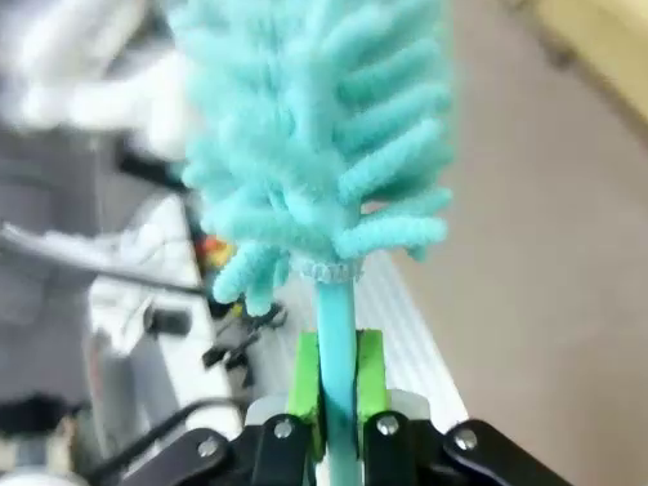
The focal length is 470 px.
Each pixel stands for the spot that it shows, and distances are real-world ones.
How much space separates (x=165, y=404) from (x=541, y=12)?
115.6 cm

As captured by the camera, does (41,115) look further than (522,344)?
Yes

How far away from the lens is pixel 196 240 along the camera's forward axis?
1.23 meters

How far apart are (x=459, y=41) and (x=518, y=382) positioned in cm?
59.4

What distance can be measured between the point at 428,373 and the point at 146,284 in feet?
1.69

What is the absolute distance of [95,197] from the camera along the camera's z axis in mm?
3805

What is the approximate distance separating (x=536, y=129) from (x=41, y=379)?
3.61 metres

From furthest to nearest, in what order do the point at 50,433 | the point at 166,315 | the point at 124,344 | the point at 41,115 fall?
the point at 50,433, the point at 124,344, the point at 166,315, the point at 41,115

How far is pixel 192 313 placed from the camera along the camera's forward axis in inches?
44.34

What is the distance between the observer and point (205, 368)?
3.441 feet

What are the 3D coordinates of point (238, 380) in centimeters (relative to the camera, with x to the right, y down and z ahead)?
(-20.5, 33.2, 108.1)

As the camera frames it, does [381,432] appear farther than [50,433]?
No

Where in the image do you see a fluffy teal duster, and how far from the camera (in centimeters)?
(317, 94), 9.4 centimeters

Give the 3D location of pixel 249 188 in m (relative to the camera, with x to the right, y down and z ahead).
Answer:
(-0.018, -0.013, 0.110)

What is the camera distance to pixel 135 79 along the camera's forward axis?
3.014 ft

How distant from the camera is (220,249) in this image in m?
1.18

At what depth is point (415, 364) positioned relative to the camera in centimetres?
81.9

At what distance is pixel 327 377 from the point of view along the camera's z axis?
0.12 meters
